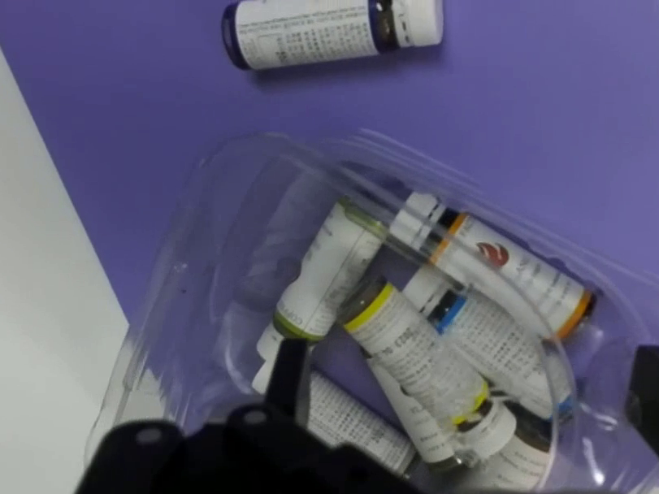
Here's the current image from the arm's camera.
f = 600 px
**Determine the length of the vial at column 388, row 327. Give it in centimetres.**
about 8.2 centimeters

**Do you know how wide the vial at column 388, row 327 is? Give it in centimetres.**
about 2.3 centimeters

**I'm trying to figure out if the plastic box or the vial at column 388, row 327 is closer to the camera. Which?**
the vial

